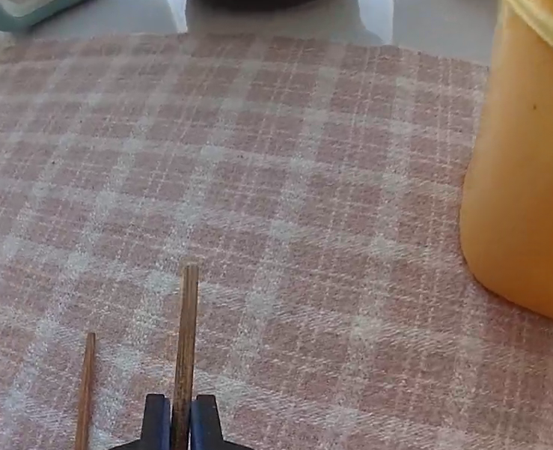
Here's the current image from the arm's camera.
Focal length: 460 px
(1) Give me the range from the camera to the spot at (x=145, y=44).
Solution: 31.4 cm
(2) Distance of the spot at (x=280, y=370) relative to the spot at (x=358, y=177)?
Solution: 10.5 cm
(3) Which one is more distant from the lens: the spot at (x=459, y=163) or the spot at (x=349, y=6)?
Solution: The spot at (x=349, y=6)
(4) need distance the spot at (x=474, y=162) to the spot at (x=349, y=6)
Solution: 19.0 cm
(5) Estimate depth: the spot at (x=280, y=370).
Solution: 18.6 cm
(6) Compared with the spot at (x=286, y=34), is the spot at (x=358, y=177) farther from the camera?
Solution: No
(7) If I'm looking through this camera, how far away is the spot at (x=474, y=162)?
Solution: 19.0 cm
